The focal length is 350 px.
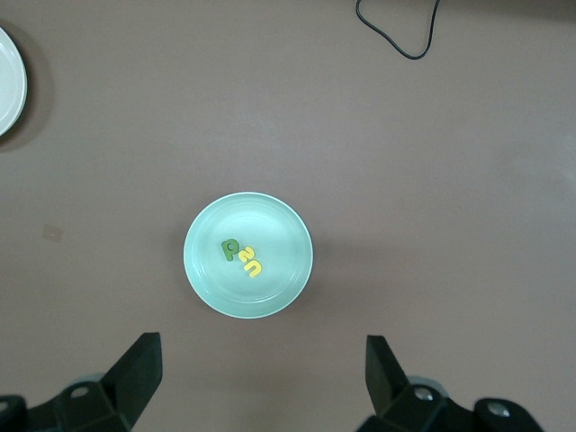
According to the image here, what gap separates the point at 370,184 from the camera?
558 mm

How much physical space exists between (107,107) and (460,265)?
24.34 inches

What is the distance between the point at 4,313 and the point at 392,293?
2.068ft

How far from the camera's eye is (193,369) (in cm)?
57.6

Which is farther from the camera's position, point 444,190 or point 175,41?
point 444,190

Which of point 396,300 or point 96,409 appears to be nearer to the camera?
point 96,409

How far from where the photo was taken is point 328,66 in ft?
1.763

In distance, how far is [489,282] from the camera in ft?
1.910

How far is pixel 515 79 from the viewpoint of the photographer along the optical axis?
55.0 cm

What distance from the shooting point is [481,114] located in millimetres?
554

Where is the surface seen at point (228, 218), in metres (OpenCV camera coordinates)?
(-0.098, 0.001, 0.550)

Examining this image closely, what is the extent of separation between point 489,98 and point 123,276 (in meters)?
0.652

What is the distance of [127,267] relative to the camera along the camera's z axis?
1.826ft

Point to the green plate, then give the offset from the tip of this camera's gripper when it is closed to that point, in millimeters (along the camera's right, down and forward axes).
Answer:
(281, 288), offset (-4, 54, 395)

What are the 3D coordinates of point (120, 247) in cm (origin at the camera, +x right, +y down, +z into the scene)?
(-27.1, 4.7, 55.3)

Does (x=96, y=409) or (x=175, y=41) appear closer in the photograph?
(x=96, y=409)

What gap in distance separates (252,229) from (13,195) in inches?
14.84

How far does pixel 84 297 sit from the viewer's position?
1.831 ft
